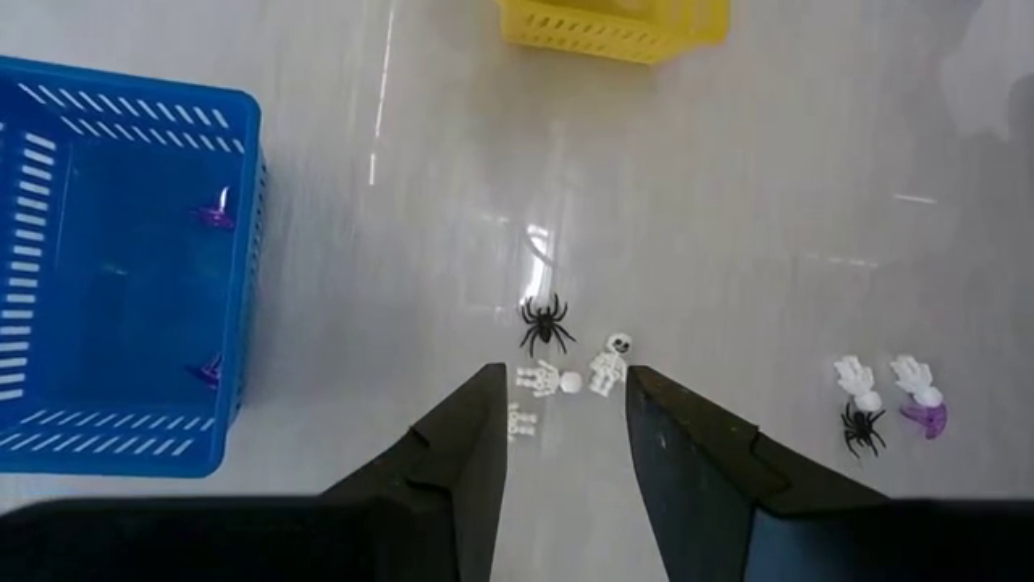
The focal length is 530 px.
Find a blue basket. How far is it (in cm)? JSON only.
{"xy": [97, 291], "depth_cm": 24.4}
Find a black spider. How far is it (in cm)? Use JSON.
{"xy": [543, 324], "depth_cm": 28.2}
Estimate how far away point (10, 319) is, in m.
0.224
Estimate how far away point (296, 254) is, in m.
0.263
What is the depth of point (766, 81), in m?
0.312
